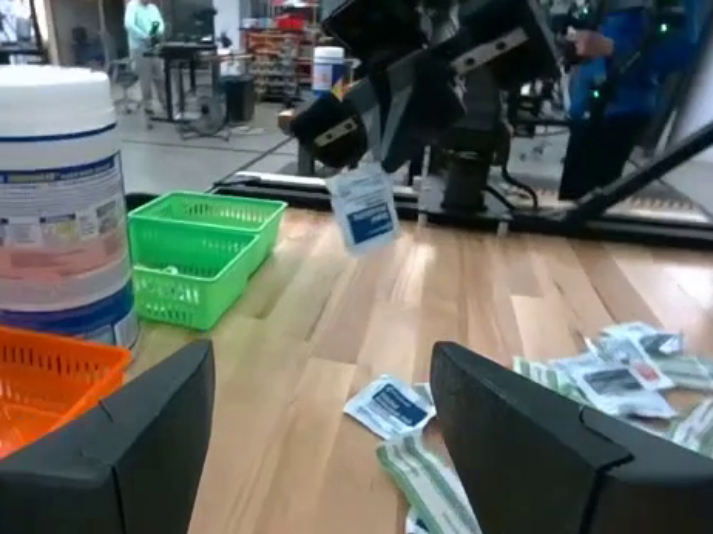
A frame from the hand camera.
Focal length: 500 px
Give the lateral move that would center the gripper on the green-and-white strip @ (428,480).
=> Right by 7.4 cm.
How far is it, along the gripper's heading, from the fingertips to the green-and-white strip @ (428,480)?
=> Around 14.1 cm.
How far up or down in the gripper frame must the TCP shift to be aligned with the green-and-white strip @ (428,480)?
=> Down by 15.5 cm.
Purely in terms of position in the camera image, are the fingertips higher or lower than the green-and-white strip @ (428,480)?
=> Higher.
